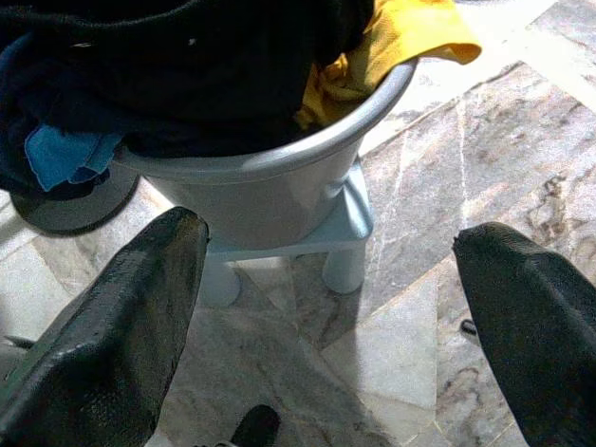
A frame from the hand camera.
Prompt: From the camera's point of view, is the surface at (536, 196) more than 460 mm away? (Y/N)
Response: Y

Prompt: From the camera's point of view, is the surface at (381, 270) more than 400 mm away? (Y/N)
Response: Y

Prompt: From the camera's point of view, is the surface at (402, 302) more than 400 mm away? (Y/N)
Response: Y

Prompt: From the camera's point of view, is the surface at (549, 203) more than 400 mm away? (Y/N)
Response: Y

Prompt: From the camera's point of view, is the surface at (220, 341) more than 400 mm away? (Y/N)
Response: Y

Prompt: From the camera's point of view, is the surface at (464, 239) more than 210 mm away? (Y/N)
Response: N

